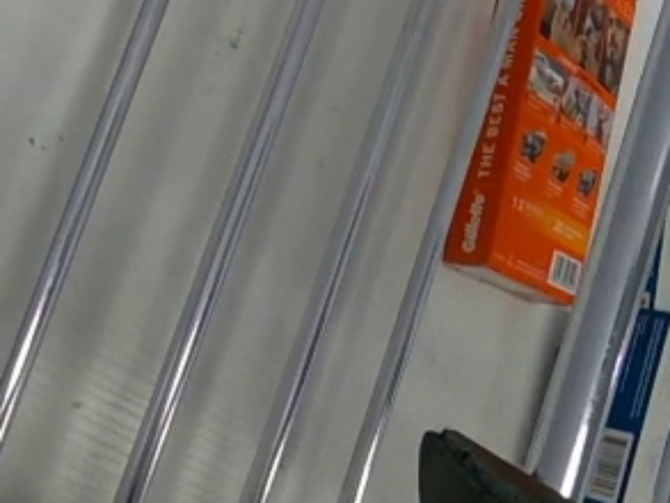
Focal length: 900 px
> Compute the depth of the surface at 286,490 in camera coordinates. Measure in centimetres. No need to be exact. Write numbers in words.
Thirty-eight centimetres.
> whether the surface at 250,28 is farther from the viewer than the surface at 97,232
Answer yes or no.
Yes.
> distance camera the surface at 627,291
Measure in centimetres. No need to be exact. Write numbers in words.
Twenty-one centimetres.
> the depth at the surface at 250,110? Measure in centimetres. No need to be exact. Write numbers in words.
Thirty-five centimetres.
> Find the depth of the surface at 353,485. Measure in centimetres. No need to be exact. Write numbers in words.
Forty-one centimetres.
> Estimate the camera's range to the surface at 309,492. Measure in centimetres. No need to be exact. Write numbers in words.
Thirty-nine centimetres.
